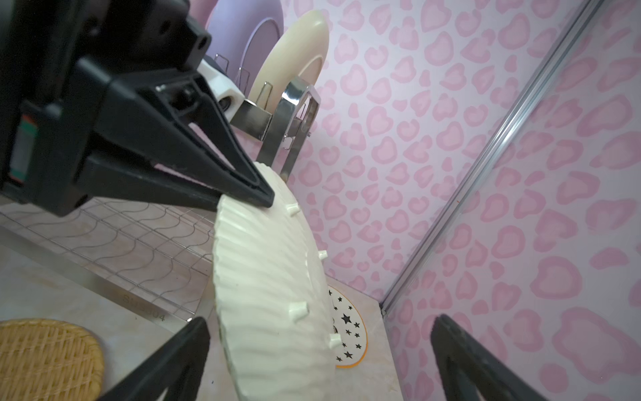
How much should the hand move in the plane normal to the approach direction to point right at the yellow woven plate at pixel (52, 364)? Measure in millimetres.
It's 313 mm left and 188 mm down in the gripper's frame.
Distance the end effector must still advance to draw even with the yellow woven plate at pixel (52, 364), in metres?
Around 0.090 m to go.
